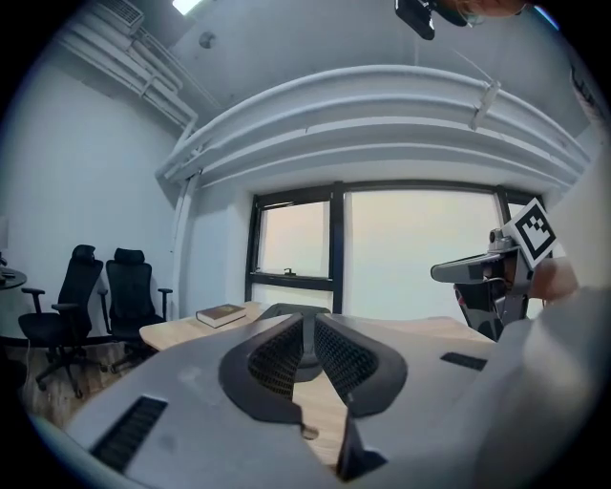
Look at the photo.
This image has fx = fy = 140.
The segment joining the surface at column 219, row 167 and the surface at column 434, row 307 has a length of 2.34 m.
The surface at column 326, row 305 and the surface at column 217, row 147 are 1.64 m apart.
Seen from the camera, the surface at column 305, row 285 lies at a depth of 1.21 m.
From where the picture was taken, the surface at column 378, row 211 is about 1.12 m away.
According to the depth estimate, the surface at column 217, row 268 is 1.22 m from the camera.
